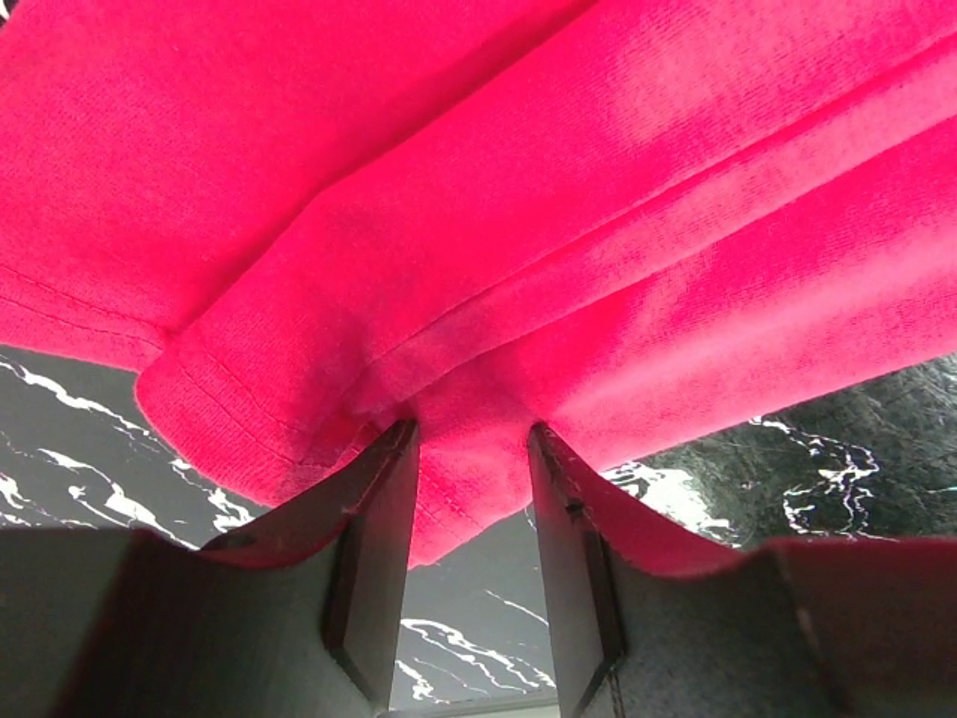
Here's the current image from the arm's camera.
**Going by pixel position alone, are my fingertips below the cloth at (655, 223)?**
Yes

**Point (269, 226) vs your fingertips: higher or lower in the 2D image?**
Higher

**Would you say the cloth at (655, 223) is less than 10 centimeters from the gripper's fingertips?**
Yes

